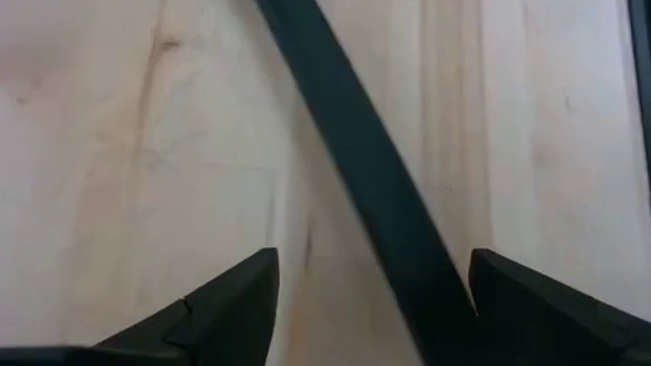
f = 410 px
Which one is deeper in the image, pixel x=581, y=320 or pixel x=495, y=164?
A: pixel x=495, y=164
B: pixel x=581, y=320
A
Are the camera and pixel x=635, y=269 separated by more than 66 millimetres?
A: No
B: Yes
B
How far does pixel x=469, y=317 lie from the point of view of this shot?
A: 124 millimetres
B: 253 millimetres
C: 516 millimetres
A
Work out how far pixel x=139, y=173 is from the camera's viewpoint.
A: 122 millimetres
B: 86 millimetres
A
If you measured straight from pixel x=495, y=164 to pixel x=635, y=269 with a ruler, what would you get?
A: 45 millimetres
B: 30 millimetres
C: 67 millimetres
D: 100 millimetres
C
